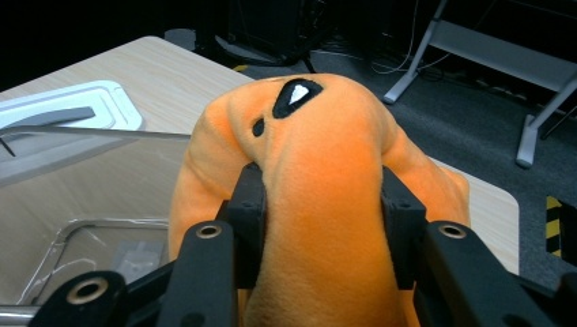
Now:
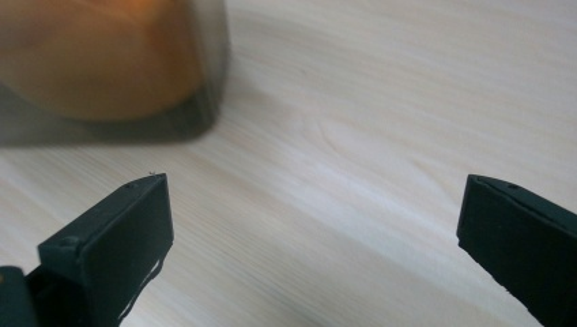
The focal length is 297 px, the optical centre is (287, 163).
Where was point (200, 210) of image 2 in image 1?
out of view
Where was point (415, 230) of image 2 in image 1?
out of view
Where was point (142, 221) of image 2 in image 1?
on the gripper
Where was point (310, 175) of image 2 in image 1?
out of view
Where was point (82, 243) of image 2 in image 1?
on the gripper
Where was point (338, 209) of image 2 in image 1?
out of view
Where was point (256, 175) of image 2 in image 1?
out of view
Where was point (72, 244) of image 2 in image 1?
on the gripper
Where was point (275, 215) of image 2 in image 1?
out of view
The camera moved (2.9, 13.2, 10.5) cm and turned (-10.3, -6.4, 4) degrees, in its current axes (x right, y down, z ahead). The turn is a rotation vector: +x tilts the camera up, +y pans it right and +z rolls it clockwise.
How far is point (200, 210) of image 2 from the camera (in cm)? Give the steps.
Match in image 1: out of view, so can't triangulate
Estimated depth ≈ 18.8 cm
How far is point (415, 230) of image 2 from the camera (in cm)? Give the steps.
Match in image 1: out of view, so can't triangulate
Estimated depth ≈ 18.0 cm
